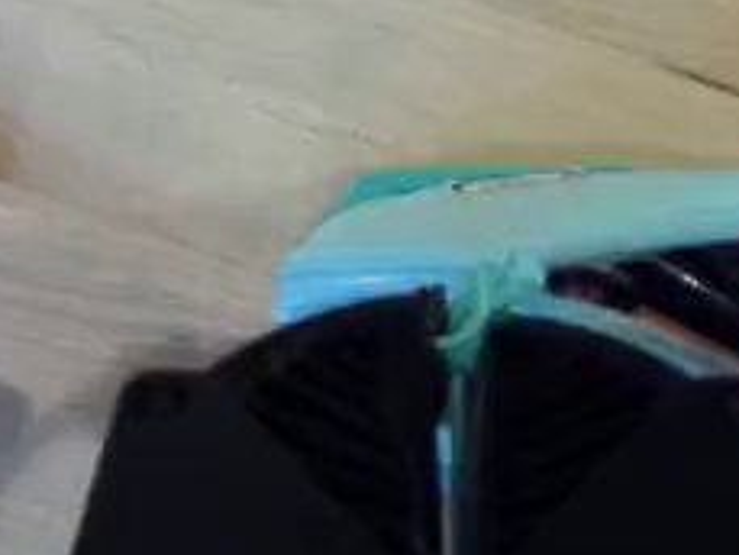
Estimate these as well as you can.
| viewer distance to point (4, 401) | 309 millimeters |
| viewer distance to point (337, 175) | 323 millimeters |
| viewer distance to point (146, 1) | 325 millimeters |
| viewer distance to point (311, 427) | 173 millimeters |
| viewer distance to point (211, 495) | 158 millimeters |
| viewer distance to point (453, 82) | 330 millimeters |
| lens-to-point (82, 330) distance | 313 millimeters |
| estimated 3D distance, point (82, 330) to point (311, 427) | 155 millimeters |
